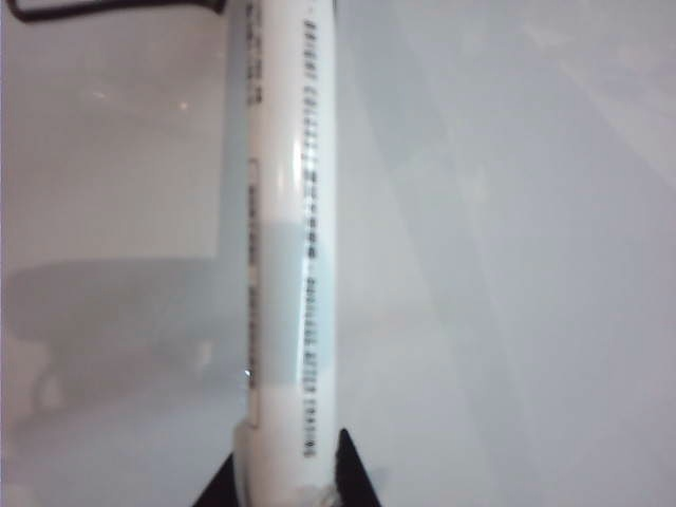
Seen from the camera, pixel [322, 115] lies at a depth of 3.4 inches.
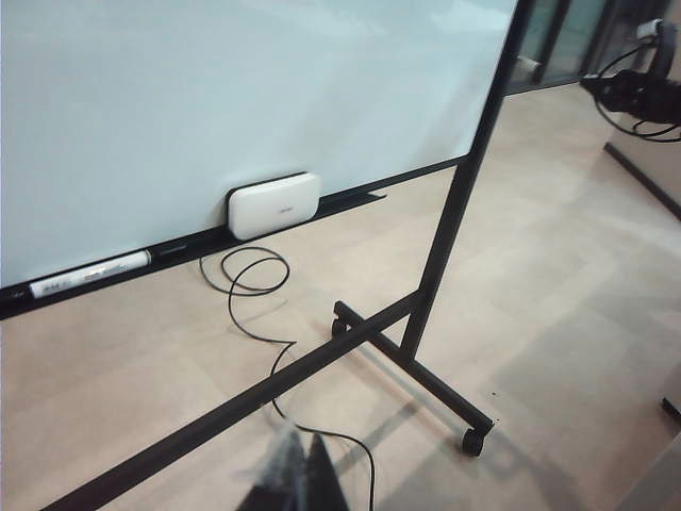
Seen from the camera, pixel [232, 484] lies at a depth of 40.1 inches.
